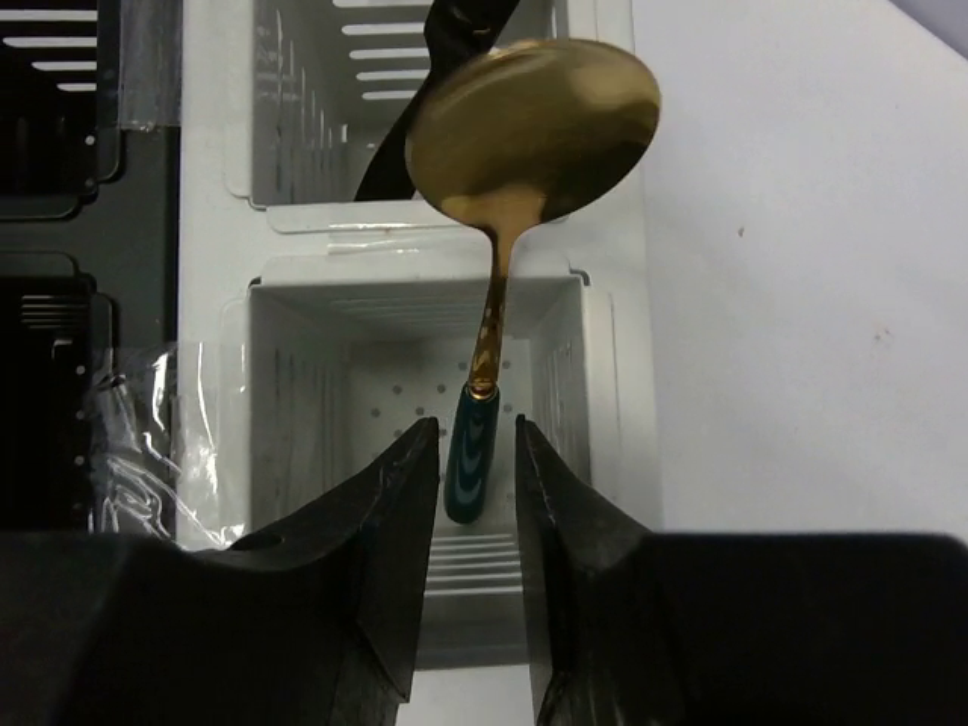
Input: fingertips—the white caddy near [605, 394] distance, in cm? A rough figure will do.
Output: 4 cm
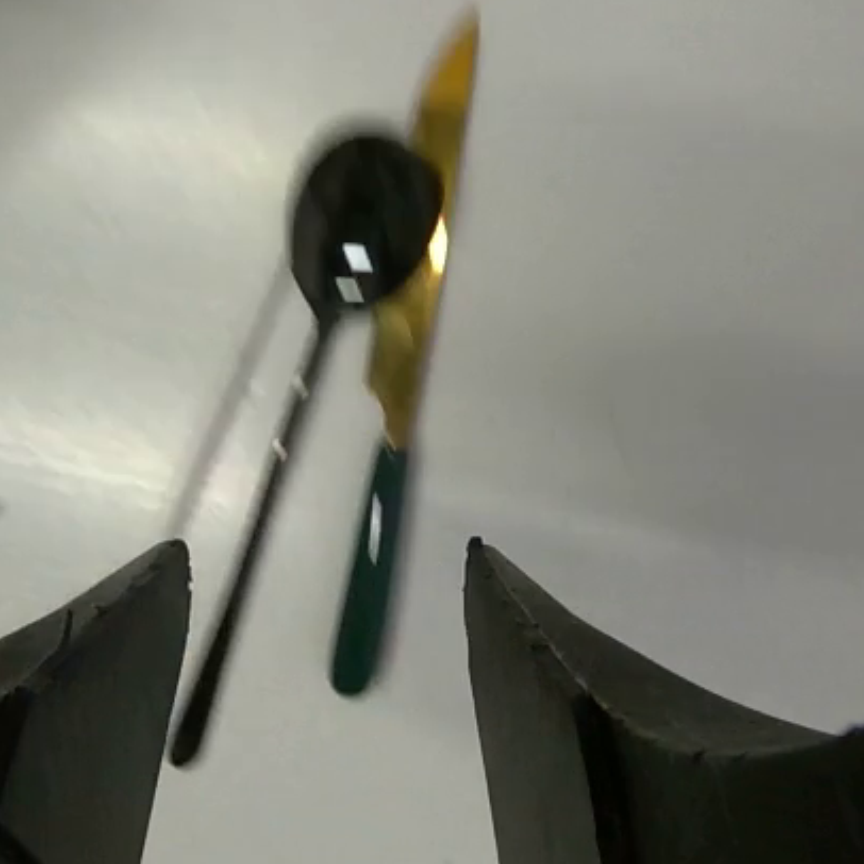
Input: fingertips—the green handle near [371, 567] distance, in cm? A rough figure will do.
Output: 10 cm
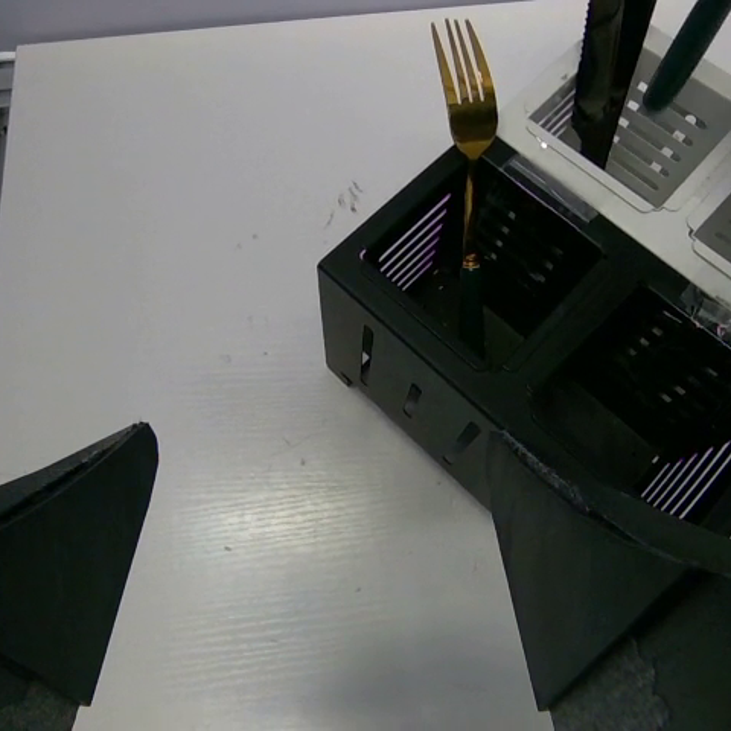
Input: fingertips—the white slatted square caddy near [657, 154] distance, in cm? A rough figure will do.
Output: 29 cm
